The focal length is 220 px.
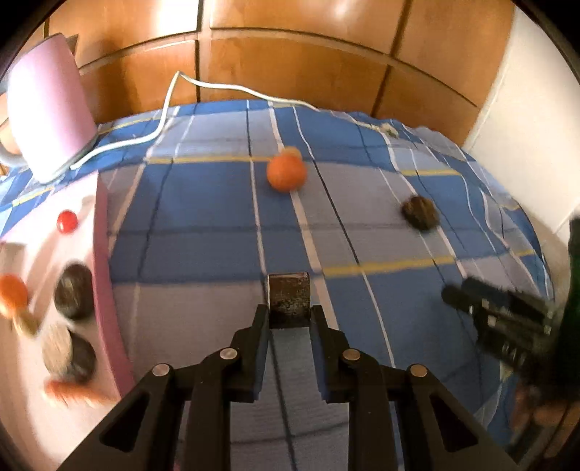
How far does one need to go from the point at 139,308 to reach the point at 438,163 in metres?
0.430

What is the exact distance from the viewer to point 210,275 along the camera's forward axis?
0.152 m

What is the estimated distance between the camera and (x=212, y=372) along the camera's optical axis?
0.212 ft

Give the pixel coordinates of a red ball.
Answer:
(67, 221)

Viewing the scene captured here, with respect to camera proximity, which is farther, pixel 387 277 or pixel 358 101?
pixel 358 101

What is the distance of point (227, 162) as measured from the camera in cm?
23.2

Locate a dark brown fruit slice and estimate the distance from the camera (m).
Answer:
[289, 299], 0.112 m

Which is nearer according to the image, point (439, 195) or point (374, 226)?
point (374, 226)

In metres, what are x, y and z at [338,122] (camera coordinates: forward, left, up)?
(0.304, -0.080, 0.207)

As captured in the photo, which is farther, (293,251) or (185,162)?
(185,162)

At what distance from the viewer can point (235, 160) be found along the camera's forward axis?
0.237m

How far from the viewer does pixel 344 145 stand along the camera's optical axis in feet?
0.976

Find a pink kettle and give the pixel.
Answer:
(47, 105)

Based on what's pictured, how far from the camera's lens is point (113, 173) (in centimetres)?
19.8

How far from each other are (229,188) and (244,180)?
0.066ft

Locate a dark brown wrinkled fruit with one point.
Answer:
[419, 212]

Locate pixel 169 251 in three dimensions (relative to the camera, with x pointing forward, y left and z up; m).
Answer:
(0.156, 0.092, 0.001)

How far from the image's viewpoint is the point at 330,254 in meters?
0.180

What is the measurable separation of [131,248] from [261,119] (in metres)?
0.275

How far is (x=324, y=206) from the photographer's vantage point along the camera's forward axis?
21.4 cm

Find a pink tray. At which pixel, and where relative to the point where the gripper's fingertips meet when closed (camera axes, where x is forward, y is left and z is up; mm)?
(100, 232), offset (1, 151, 51)

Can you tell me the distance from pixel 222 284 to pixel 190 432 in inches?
4.49
